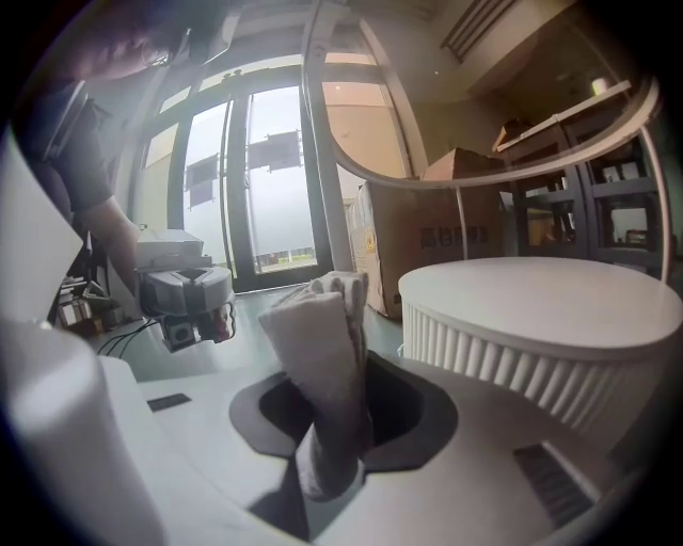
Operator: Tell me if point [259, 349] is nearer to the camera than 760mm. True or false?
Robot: true
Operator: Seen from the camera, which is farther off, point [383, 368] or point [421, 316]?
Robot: point [421, 316]
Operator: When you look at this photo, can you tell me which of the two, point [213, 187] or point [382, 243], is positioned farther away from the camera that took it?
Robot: point [213, 187]
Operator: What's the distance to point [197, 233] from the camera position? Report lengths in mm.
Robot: 1313mm
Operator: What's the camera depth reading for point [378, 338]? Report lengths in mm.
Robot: 458mm
